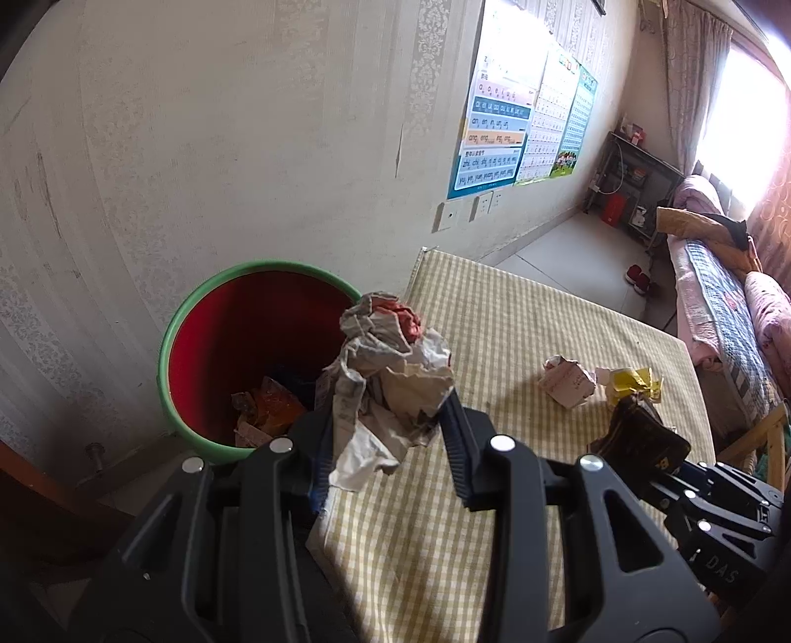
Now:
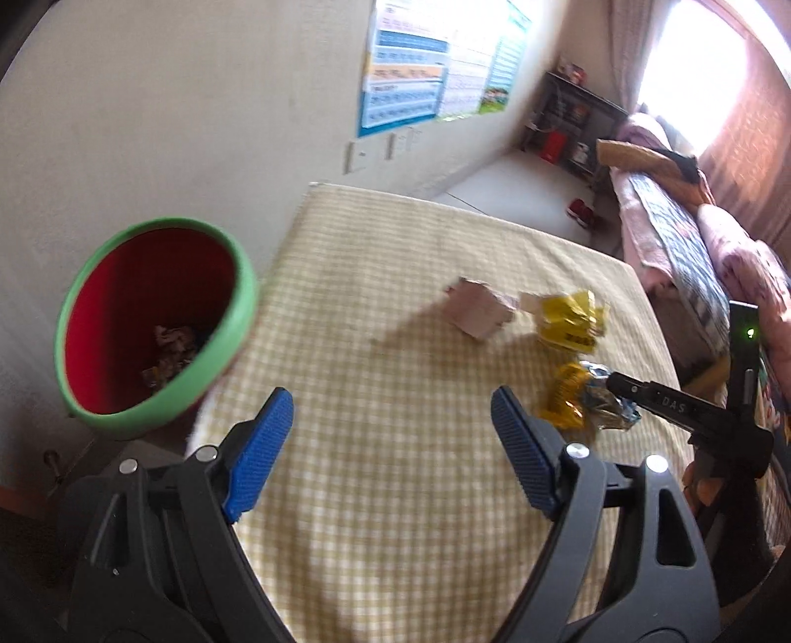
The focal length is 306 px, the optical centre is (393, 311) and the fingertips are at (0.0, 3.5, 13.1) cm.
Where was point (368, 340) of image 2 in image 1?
[483, 403]
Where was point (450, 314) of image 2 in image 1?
[546, 386]
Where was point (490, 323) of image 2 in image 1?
[578, 396]
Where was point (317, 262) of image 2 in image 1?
[437, 329]
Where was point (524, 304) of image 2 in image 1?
[599, 378]
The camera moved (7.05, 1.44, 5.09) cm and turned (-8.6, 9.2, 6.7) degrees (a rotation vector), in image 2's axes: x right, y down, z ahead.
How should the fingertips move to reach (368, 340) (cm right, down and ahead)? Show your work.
In image 1: (483, 403)
Lens distortion: too large to triangulate
Depth ≈ 25.5 cm
Right of the camera = (x − centre x) × depth / focal length = (368 − 393) × 25.5 / 306 = -2.1 cm
Down from the camera = (y − centre y) × depth / focal length = (340 − 311) × 25.5 / 306 = 2.4 cm
From the fingertips = (right, down, depth) − fingertips = (-2.1, 2.4, 25.5) − (0.0, 3.5, 13.1) = (-2.1, -1.1, 12.4) cm
Between the fingers? no
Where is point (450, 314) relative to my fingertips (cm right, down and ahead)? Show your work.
In image 1: (546, 386)
Lens distortion: too large to triangulate
Depth ≈ 27.4 cm
Right of the camera = (x − centre x) × depth / focal length = (450 − 393) × 27.4 / 306 = 5.1 cm
Down from the camera = (y − centre y) × depth / focal length = (314 − 311) × 27.4 / 306 = 0.3 cm
From the fingertips = (right, down, depth) − fingertips = (5.1, 0.3, 27.4) − (0.0, 3.5, 13.1) = (5.1, -3.2, 14.3) cm
Between the fingers? no
